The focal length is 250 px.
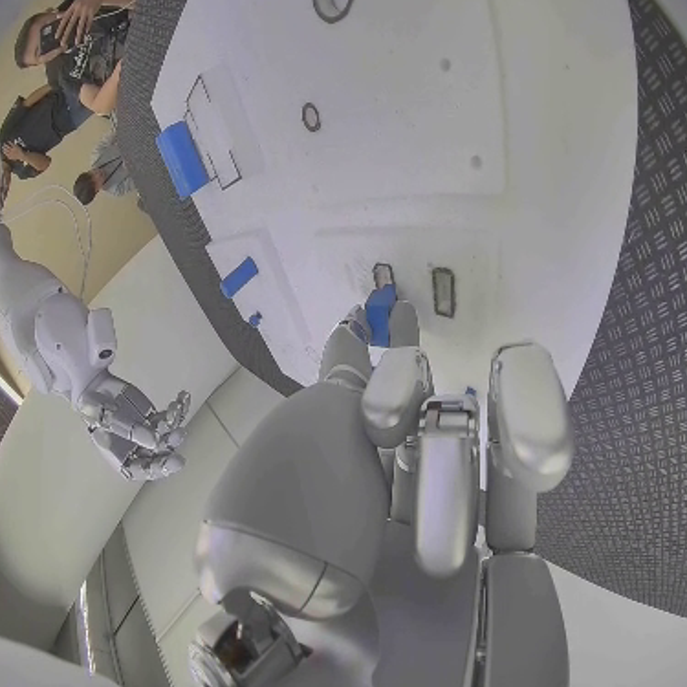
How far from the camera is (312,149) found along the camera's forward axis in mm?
120

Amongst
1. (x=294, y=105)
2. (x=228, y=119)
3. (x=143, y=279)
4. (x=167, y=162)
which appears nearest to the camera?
(x=294, y=105)

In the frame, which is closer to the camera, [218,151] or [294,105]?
[294,105]

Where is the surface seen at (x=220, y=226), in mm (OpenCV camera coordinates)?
(-137, -107, 251)

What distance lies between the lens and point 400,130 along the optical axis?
87mm

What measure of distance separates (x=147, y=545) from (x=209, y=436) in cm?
64.5

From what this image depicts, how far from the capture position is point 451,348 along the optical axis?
0.14 m

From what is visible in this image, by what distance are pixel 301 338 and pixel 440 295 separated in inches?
7.07

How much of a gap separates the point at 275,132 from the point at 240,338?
42.6 centimetres

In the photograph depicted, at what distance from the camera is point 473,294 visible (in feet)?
0.35

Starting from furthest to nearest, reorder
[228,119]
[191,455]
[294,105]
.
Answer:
[191,455], [228,119], [294,105]

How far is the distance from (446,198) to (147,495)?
183.3 cm

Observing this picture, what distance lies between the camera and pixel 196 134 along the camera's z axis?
0.578 ft

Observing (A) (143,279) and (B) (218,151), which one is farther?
(A) (143,279)

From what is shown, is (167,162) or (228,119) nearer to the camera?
(228,119)

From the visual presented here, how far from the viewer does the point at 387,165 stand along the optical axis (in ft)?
0.33

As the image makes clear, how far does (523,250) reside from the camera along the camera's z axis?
0.272 ft

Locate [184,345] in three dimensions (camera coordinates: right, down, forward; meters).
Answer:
(-0.906, -0.009, 1.250)

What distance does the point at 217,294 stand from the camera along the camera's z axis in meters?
0.44

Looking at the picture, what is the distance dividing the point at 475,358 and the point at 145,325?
4.787 feet

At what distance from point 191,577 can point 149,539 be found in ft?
1.34

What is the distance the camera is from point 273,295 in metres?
0.24

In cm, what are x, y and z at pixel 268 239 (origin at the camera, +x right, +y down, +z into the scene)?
(-6.4, -7.2, 20.1)
